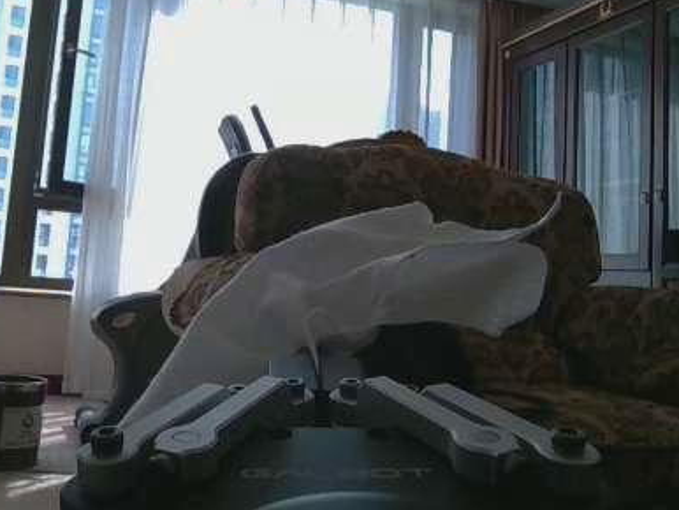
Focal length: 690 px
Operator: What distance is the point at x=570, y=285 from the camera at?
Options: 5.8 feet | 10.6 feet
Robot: 5.8 feet
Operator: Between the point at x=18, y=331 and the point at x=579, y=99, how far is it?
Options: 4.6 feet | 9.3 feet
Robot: 9.3 feet
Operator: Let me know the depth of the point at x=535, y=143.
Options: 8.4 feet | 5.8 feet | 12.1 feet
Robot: 12.1 feet
